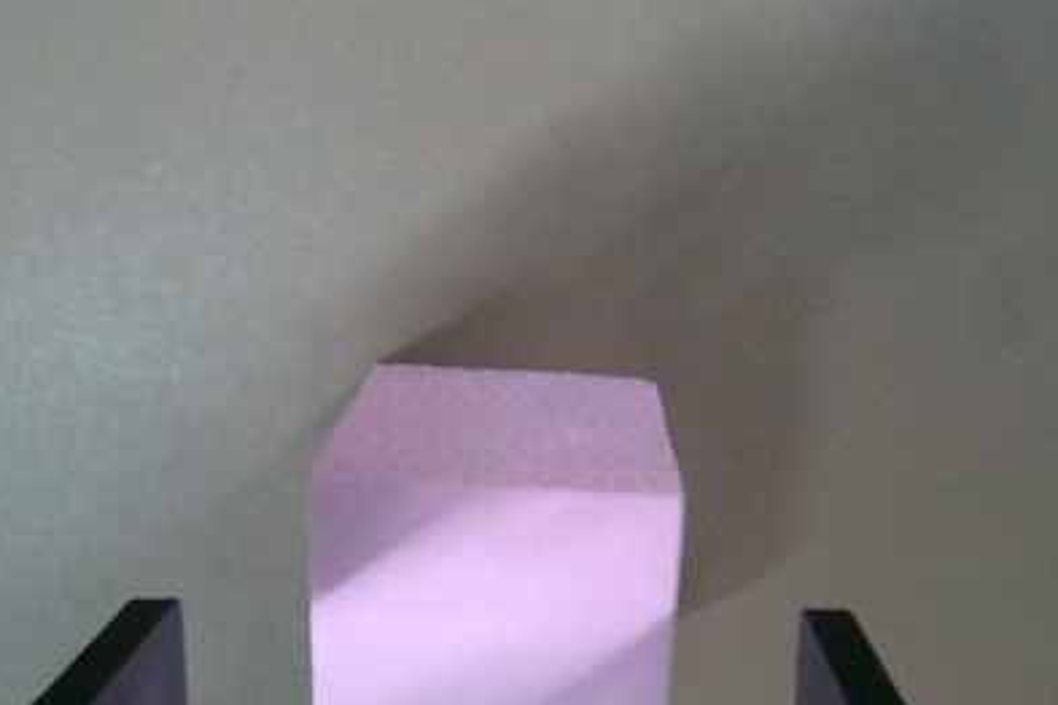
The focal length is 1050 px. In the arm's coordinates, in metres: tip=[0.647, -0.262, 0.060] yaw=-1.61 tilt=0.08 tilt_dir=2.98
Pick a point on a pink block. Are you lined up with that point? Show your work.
Pink block: pixel (491, 633)
Going straight down, the gripper lands at: (492, 656)
Offset right in the picture ≈ 0.000 m
Offset up in the picture ≈ 0.004 m
Picture right, in the arm's axes = (cos(yaw), sin(yaw)) = (cos(-1.61), sin(-1.61)) = (-0.039, -0.999)
Picture up, in the arm's axes = (-sin(yaw), cos(yaw)) = (0.999, -0.039)
Move = offset right × picture right + offset up × picture up = 0.000 × (-0.039, -0.999) + 0.004 × (0.999, -0.039) = (0.004, 0.000) m
New position = tip + move = (0.647, -0.262) + (0.004, 0.000) = (0.651, -0.262) m
Length of the move = √(0.004² + 0.000²) = 0.004 m
Lined up (within 0.02 m)? 0.004 < 0.02, so yes
